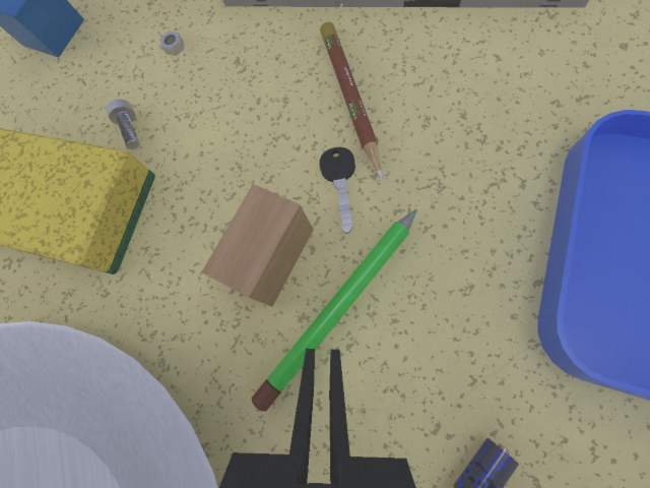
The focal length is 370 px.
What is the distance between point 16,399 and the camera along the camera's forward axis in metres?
0.189

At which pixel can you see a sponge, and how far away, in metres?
(69,199), 0.193 metres

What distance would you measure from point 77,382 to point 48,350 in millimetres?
22

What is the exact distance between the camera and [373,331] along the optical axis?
0.182m

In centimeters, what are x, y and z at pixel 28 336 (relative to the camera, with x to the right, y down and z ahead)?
(-14.9, 4.6, 18.6)

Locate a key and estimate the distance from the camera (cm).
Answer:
(339,176), 20.3 cm

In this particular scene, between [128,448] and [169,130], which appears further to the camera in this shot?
[169,130]

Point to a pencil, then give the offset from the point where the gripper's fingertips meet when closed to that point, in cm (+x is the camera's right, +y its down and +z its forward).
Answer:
(351, 95), offset (1.6, -13.7, 5.6)

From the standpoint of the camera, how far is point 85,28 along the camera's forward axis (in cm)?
26.7

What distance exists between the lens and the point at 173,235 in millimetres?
212

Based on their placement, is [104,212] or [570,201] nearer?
[570,201]

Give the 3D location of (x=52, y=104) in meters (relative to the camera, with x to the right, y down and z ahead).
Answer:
(-0.185, -0.095, 0.252)

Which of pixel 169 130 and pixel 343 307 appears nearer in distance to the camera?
pixel 343 307

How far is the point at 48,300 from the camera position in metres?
0.212

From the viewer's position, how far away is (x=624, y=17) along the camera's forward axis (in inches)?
8.23

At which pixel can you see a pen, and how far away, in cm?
[332,313], 17.8 cm

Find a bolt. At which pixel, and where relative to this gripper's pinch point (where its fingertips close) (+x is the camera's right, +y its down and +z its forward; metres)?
(125,120), offset (-0.121, -0.128, 0.071)

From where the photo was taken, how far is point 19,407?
0.189m

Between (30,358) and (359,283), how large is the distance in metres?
0.169

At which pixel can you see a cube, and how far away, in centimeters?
[41, 23], 24.5 centimeters

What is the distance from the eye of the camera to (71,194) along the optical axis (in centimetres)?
19.4

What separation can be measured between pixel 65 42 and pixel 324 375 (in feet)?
0.947
